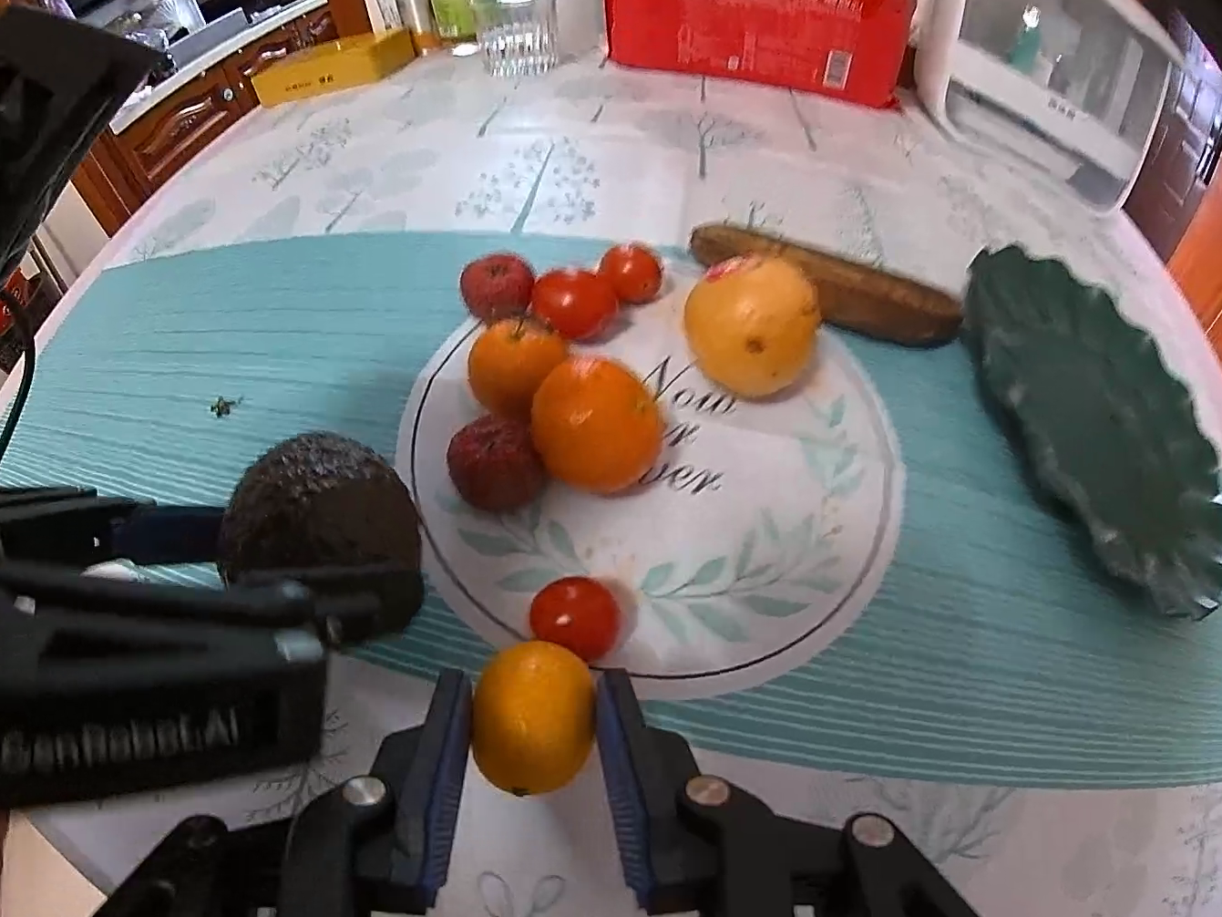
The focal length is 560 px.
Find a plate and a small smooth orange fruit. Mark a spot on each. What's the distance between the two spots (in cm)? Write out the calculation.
Plate: pixel (755, 540), depth ~ 18.5 cm
Small smooth orange fruit: pixel (593, 416), depth ~ 16.9 cm
Offset across the image ~ 7.1 cm
Depth offset = 18.5 - 16.9 = 1.6 cm
Total distance = sqrt(offset across the image**2 + depth offset**2) = sqrt(7.1**2 + 1.6**2) = 7.3 cm
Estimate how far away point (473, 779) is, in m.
0.163
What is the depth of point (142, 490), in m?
0.230
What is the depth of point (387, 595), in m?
0.132
